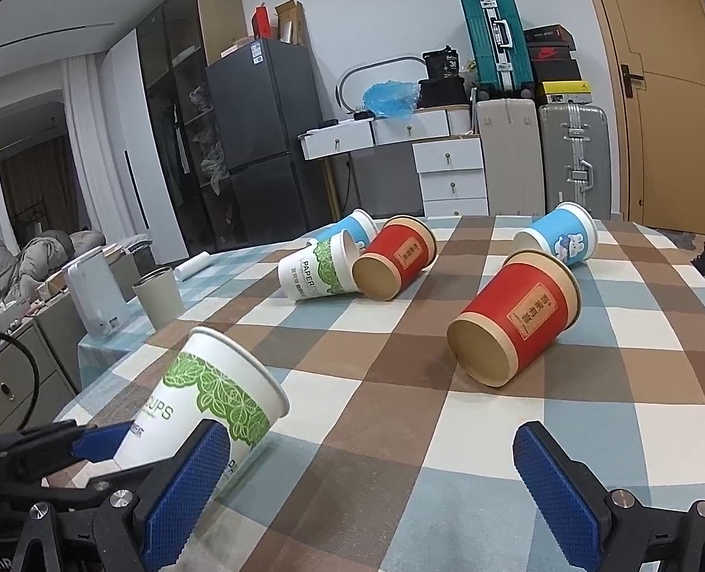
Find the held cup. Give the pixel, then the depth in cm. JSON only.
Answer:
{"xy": [204, 408], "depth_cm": 14.0}

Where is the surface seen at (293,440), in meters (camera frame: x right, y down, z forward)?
(-0.040, 0.100, 0.208)

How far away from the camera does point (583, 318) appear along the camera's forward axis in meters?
0.257

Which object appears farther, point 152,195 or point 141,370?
point 152,195

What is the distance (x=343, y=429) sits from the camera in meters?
0.209

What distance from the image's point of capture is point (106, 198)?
262.7 cm

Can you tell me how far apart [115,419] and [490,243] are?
513 mm

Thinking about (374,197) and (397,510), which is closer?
(397,510)

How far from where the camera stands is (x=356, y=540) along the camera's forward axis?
134 mm

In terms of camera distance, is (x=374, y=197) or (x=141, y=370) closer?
(x=141, y=370)

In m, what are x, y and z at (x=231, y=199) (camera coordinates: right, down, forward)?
(-0.890, -0.657, 2.401)

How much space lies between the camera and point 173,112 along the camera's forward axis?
7.294 feet

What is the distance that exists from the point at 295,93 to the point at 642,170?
223.2cm

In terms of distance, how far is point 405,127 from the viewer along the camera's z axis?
5.392ft

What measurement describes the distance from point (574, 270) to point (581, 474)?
1.129ft

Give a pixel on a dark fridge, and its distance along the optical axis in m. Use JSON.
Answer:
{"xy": [266, 138], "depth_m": 1.939}

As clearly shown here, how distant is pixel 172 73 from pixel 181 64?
12.1 centimetres

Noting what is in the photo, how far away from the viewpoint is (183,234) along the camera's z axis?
2.770 meters

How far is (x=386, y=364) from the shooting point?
0.264 metres
